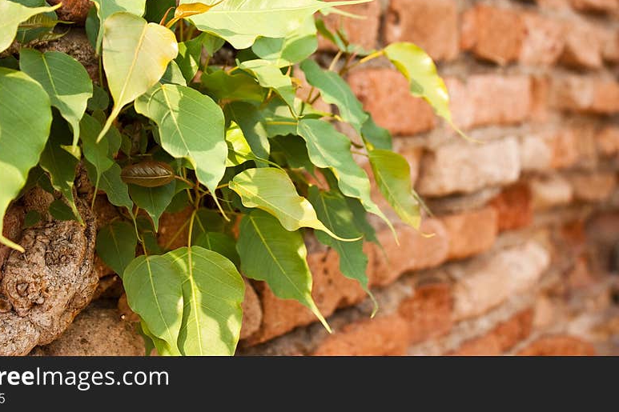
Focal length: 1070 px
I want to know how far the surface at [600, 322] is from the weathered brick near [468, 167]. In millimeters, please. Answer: Approximately 547 mm
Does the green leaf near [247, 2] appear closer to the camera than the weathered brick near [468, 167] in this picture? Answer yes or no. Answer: Yes
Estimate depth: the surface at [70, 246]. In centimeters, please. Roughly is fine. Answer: Approximately 88 cm
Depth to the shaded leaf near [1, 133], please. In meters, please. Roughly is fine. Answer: Approximately 0.72 m
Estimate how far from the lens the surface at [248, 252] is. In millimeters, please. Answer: Approximately 905 mm
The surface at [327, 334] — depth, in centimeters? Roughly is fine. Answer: Approximately 118 cm
